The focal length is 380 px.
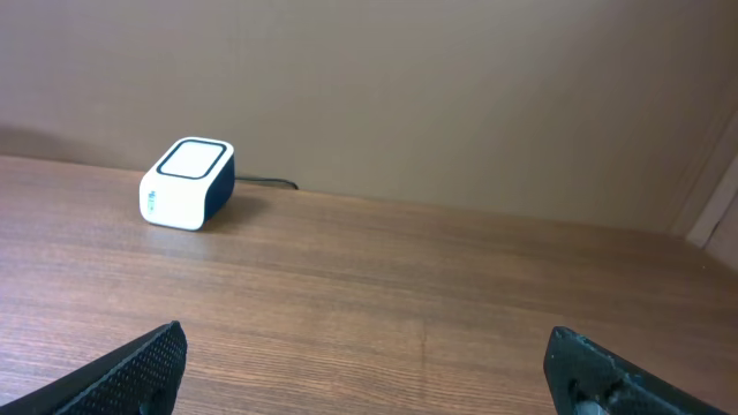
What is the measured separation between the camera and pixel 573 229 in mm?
621

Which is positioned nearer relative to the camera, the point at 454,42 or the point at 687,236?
the point at 454,42

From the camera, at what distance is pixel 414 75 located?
0.559 metres

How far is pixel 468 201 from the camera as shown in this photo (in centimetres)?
64.4

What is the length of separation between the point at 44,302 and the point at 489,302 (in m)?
0.445

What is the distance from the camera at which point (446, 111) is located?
1.903ft

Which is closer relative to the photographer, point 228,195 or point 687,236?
point 228,195

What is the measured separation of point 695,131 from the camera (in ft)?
1.881

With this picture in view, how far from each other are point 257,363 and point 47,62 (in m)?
0.599

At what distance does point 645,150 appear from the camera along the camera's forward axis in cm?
59.0

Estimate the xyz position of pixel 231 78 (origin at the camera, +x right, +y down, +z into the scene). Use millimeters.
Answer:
(-207, -196, 574)

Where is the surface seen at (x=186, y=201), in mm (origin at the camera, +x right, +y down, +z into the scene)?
(-226, -6, 470)

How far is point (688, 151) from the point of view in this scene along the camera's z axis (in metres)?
0.586

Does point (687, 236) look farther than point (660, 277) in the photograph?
Yes

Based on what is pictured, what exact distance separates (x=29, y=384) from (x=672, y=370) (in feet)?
1.790

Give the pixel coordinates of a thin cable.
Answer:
[284,181]

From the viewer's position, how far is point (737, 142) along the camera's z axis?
1.892 feet

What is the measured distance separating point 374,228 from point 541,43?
0.358 meters
